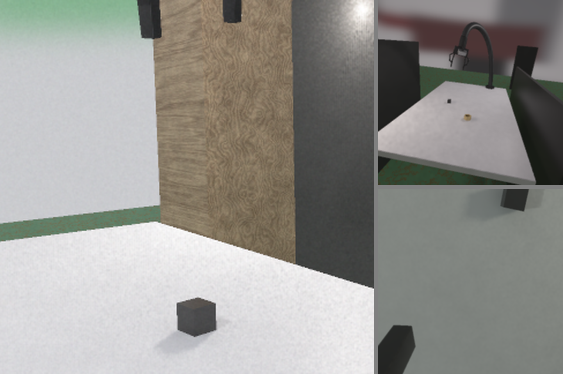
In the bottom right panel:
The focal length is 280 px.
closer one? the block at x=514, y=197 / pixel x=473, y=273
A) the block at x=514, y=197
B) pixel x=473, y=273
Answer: A
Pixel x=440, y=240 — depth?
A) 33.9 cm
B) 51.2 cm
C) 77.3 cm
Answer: A
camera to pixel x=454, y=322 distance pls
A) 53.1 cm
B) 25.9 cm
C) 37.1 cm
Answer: C
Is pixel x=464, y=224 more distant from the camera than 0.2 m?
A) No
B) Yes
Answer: B
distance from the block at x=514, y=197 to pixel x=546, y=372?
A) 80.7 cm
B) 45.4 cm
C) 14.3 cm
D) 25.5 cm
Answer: D
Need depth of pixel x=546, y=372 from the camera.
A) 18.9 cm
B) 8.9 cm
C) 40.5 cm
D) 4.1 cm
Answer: C
